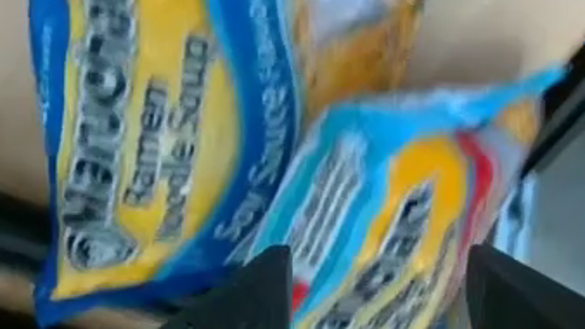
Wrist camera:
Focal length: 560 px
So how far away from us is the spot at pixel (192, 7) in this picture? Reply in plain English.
Its depth is about 141 mm.
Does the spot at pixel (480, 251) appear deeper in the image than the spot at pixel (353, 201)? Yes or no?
no
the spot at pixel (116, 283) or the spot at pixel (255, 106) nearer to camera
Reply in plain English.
That's the spot at pixel (255, 106).
